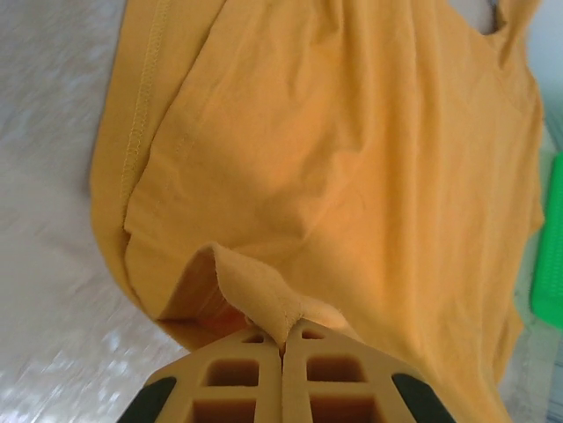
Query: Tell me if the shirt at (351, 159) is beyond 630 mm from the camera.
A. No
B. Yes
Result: A. No
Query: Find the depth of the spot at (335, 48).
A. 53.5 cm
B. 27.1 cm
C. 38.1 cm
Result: B. 27.1 cm
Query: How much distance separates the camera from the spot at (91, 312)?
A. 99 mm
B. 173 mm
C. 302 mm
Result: B. 173 mm
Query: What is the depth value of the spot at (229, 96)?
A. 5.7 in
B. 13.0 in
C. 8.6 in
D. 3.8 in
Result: C. 8.6 in
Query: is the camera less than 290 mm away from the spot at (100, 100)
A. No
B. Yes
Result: B. Yes
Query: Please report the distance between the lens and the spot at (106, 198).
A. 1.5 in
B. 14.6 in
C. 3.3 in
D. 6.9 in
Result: D. 6.9 in
